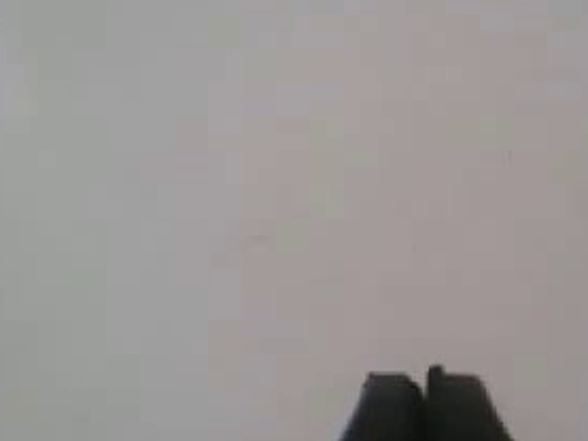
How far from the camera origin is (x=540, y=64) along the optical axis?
36.7 cm

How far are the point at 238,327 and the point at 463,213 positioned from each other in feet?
0.25

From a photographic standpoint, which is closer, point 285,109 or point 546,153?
point 546,153

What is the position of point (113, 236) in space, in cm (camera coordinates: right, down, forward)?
(-5.7, 0.5, 34.4)

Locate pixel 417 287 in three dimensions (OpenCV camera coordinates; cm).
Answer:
(3.6, 2.0, 30.3)

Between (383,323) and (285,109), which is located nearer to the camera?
(383,323)

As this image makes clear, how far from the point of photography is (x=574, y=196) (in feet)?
1.04

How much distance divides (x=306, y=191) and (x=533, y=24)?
4.60 inches

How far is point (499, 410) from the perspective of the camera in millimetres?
267

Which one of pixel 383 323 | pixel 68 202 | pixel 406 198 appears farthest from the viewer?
pixel 68 202

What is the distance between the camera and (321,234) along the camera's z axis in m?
0.33

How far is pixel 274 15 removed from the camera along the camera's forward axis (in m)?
0.42

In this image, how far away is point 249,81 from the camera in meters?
0.39

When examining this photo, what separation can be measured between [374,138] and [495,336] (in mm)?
96

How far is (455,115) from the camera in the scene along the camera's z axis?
1.167 ft

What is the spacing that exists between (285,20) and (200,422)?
19.0cm

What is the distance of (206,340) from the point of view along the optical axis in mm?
304

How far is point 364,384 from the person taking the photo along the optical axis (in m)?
0.28

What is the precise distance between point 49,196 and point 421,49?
14.2 cm

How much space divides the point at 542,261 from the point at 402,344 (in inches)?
1.94

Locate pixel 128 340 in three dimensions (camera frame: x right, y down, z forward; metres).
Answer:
(-0.047, 0.034, 0.310)

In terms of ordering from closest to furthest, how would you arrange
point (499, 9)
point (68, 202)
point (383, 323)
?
point (383, 323)
point (68, 202)
point (499, 9)

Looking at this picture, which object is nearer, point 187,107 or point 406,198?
point 406,198
